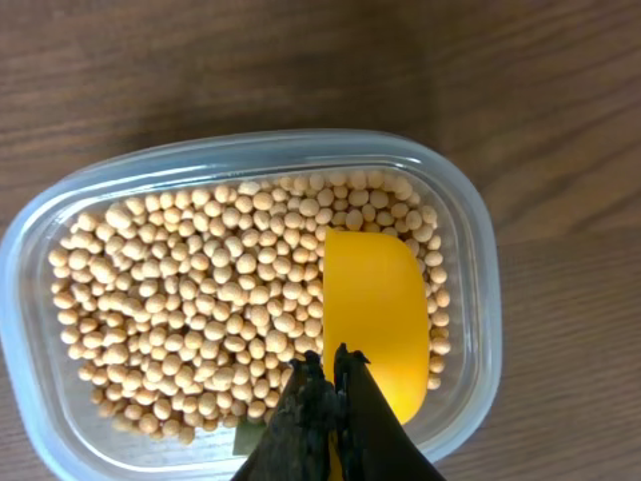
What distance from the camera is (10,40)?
0.617 ft

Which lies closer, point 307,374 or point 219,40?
point 307,374

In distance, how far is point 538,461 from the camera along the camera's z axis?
238 mm

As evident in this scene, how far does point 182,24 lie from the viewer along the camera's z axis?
0.630ft

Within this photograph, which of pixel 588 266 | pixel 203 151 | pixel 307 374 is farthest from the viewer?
pixel 588 266

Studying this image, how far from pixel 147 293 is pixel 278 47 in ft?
0.403

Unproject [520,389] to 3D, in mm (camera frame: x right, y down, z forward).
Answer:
(106, 79, 230)

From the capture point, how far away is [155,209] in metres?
0.150

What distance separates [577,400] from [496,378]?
12.2 cm

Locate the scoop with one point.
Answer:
[374, 307]

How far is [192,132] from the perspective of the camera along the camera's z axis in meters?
0.200

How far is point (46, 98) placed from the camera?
19.3cm

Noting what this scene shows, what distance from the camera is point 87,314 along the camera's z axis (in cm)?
15.2

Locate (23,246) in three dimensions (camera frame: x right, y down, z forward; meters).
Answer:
(-0.092, 0.002, 0.132)

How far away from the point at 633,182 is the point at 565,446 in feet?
0.477

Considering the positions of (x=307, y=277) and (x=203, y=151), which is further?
(x=307, y=277)

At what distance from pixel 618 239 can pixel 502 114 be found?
8.9 centimetres

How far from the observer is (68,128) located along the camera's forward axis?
0.195 m
